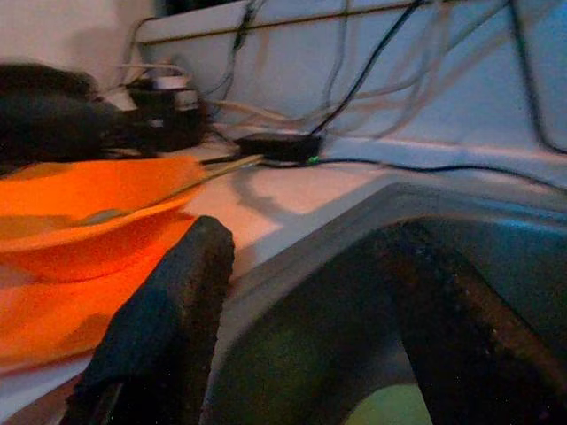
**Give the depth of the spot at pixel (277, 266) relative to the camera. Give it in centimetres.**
Estimated at 27.4 centimetres.

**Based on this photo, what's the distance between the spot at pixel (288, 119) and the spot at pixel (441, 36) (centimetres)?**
Roughly 24.6 centimetres.

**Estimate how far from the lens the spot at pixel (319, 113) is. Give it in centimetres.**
51.9 centimetres from the camera.

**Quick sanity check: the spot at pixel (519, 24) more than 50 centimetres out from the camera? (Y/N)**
N

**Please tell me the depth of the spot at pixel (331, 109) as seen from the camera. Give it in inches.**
That's 19.8 inches.

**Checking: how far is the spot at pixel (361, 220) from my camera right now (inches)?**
The spot at pixel (361, 220) sits about 13.5 inches away.

